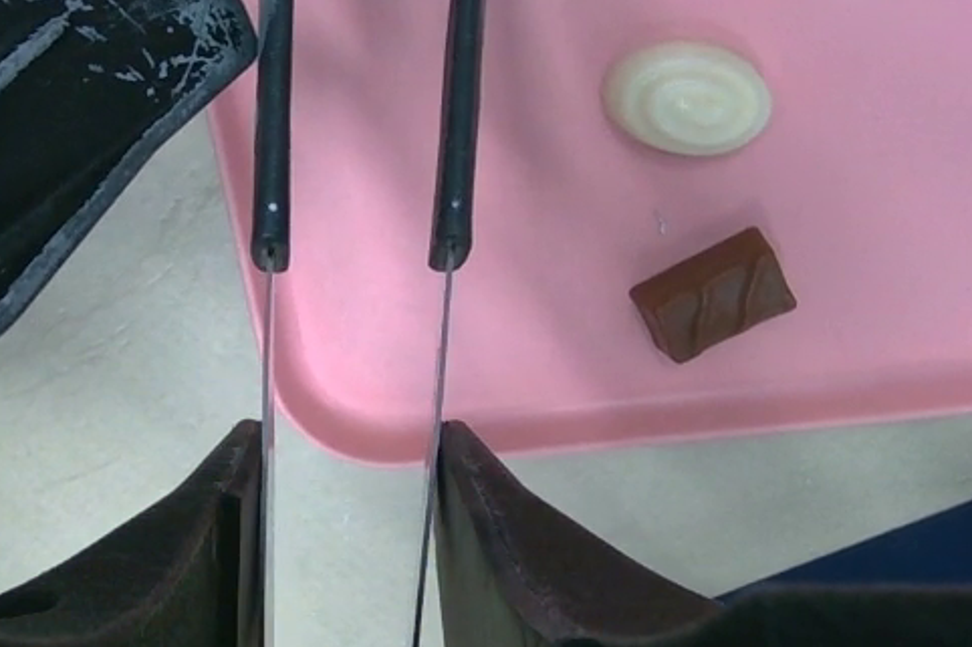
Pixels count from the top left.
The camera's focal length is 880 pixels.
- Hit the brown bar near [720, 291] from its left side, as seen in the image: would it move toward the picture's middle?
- no
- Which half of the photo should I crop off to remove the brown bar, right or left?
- right
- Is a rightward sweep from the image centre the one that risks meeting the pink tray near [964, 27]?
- yes
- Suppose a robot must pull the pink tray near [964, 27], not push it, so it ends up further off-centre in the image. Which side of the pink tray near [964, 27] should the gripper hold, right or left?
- right
